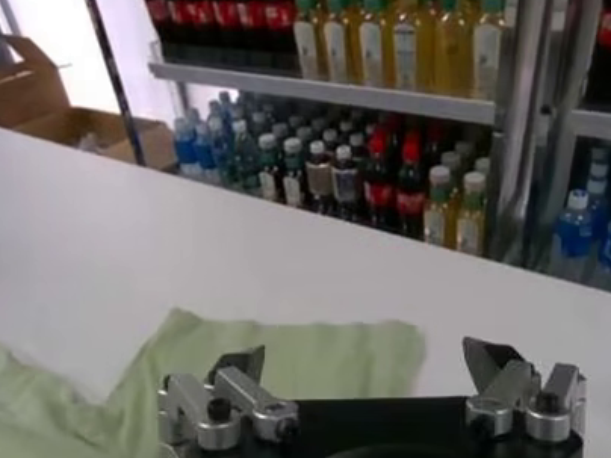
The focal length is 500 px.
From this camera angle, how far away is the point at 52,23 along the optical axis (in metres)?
2.526

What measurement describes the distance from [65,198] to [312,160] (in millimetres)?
650

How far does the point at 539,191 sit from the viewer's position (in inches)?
30.76

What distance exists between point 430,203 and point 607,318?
696 millimetres

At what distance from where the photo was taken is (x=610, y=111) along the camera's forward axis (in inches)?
27.56

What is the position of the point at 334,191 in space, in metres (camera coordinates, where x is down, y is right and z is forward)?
(-0.083, 0.068, 1.093)

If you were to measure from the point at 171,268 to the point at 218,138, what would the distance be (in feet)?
3.006

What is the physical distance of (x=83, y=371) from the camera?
0.315 metres

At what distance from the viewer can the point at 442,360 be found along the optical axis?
27.9cm

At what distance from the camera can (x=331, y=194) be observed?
1114mm

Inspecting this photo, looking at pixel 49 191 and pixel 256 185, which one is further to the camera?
pixel 256 185

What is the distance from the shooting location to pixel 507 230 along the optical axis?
80.3 cm

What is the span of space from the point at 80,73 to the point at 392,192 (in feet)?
7.092

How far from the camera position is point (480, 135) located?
1027 mm

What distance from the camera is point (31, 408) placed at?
0.967 ft

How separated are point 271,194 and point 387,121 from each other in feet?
1.148

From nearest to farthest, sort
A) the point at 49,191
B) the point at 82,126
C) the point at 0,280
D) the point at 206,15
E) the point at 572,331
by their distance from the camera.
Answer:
the point at 572,331 → the point at 0,280 → the point at 49,191 → the point at 206,15 → the point at 82,126

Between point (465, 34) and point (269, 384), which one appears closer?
point (269, 384)

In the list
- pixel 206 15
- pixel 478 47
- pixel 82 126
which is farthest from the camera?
pixel 82 126

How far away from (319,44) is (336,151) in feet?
0.729

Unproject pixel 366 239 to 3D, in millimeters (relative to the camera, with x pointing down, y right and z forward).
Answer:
(8, 49, 390)

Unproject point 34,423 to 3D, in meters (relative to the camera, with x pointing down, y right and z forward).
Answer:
(0.108, -0.149, 0.285)
